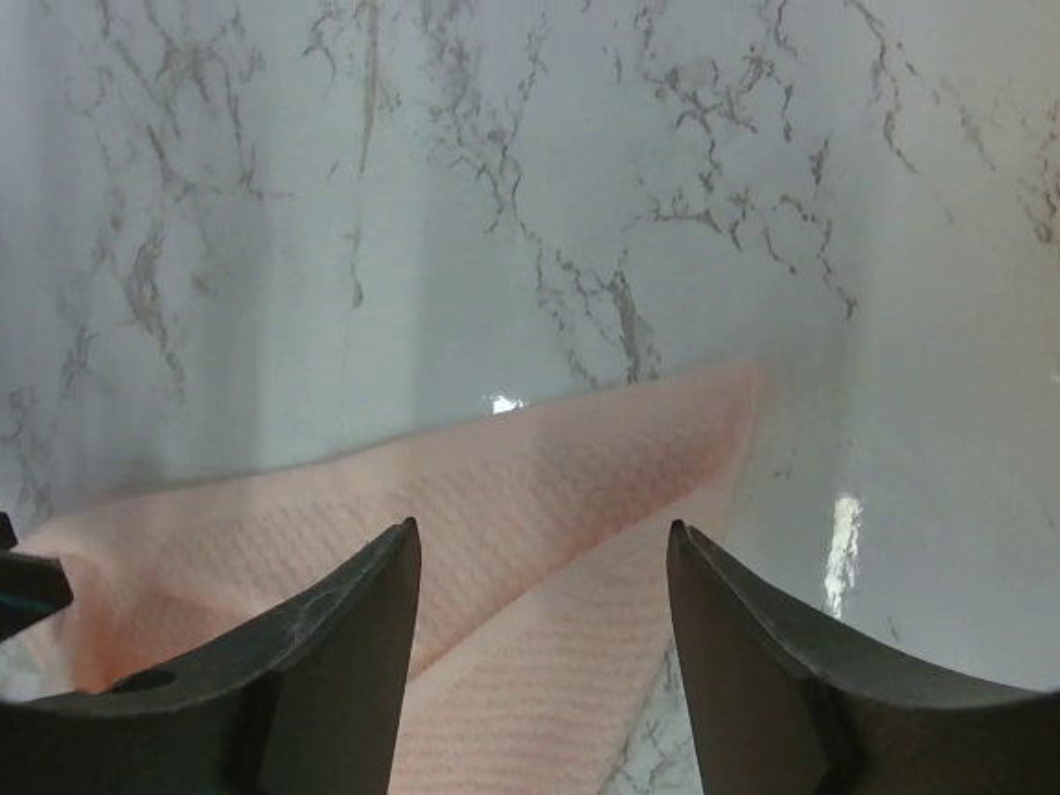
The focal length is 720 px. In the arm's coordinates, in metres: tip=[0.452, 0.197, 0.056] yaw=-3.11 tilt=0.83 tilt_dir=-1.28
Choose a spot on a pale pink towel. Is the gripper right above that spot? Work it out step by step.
Pale pink towel: pixel (543, 505)
Going straight down, the gripper lands at: (583, 512)
Offset right in the picture: about -0.011 m
Offset up in the picture: about 0.001 m
Picture right, in the arm's axes = (cos(yaw), sin(yaw)) = (cos(-3.11), sin(-3.11)) = (-1.000, -0.032)
Picture up, in the arm's axes = (-sin(yaw), cos(yaw)) = (0.032, -1.000)
Move = offset right * picture right + offset up * picture up = -0.011 * (-1.000, -0.032) + 0.001 * (0.032, -1.000) = (0.011, -0.001) m
Goal = tip + move = (0.452, 0.197) + (0.011, -0.001) = (0.463, 0.196) m
Length of the move = sqrt(0.011^2 + (-0.001)^2) = 0.011 m
Lined up (within 0.02 m)? 0.011 < 0.02, so yes
